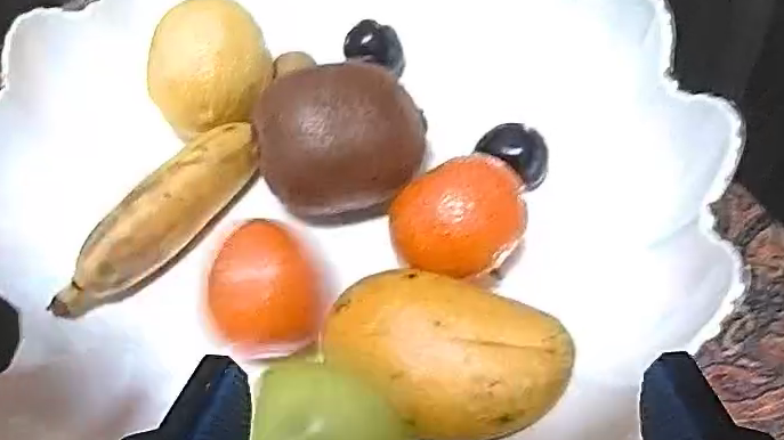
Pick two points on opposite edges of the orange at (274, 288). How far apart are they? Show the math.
Physical size ≈ 3.8 cm
Edge pixels: (204, 288), (323, 288)
Size in the image = 323 − 204 = 119 px
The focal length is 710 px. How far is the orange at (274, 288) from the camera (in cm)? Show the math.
Distance from the camera = focal length × physical size / size in the image = 710 × 3.8 / 119 = 22.7 cm
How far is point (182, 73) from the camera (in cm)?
26.2
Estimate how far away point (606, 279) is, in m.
0.231
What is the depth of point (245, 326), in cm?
20.8
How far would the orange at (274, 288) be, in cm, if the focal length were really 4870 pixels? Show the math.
Distance from the camera = focal length × physical size / size in the image = 4870 × 3.8 / 119 = 155.5 cm
